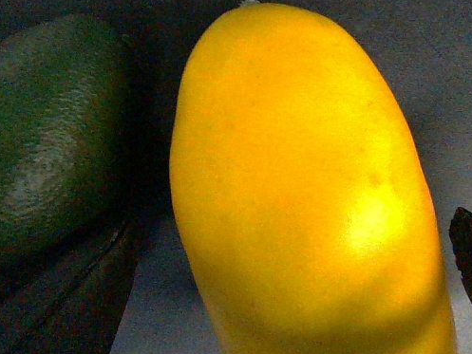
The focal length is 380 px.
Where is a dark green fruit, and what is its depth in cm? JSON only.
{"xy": [32, 138], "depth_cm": 8.7}
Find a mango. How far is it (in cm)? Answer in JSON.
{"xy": [303, 185], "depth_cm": 6.7}
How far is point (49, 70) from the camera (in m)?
0.093
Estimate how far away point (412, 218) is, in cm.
7.3
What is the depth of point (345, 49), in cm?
7.9
